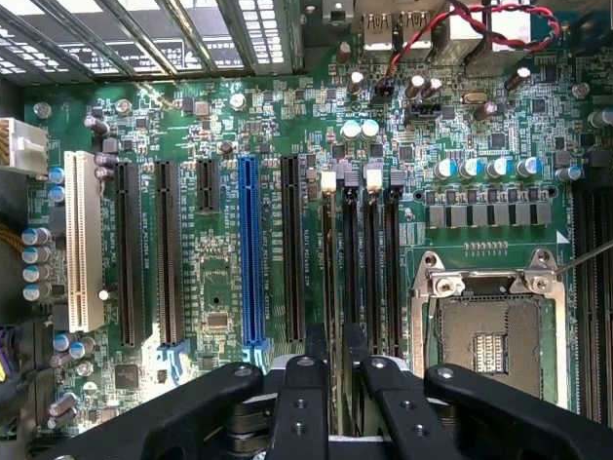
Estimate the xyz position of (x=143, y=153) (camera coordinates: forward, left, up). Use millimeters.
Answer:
(195, 83, 39)

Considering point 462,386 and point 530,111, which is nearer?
point 462,386

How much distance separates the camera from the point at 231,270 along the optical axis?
19.4 centimetres

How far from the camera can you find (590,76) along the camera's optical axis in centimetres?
19.2

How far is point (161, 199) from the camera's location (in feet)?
0.61

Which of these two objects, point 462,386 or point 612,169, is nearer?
point 462,386

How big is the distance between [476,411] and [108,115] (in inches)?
8.04

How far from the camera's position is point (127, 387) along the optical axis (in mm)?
194

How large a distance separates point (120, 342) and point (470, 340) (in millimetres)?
177

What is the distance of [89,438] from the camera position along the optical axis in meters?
0.07

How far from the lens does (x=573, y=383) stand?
190mm

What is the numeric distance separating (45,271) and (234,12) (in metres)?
0.15

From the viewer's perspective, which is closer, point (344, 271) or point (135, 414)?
point (135, 414)

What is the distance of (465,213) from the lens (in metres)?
0.19

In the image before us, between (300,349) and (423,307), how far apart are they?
0.07 m

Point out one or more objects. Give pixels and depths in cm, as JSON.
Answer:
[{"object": "empty metal-framed processor socket", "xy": [489, 335], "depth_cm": 18.9}]

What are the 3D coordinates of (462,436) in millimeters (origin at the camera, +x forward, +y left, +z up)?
(96, -39, -52)

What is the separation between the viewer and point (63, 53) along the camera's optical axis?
0.17 metres
